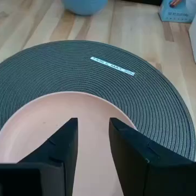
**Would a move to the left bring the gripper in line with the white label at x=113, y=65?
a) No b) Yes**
a) No

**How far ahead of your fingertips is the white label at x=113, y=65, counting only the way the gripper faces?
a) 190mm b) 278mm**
b) 278mm

